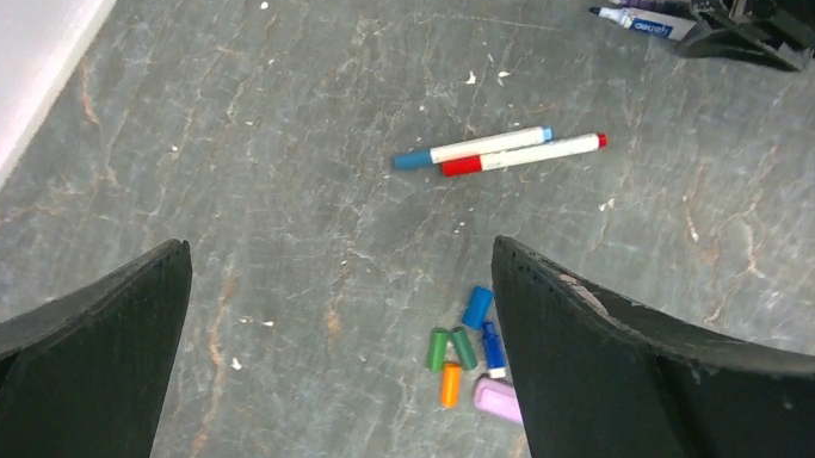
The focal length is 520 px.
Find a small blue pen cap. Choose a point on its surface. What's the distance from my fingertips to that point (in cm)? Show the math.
Where the fingertips would meet: pixel (339, 248), depth: about 14.9 cm
Small blue pen cap: pixel (480, 302), depth: about 39.2 cm
Ahead = object depth - fingertip depth = 39.2 - 14.9 = 24.3 cm
Right of the fingertips: about 10.4 cm
Down from the fingertips: about 7.1 cm
Total distance = sqrt(ahead^2 + right^2 + down^2) = sqrt(24.3^2 + 10.4^2 + 7.1^2) = 27.4 cm
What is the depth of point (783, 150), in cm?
35.9
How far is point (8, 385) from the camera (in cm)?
6.8
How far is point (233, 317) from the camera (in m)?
0.454
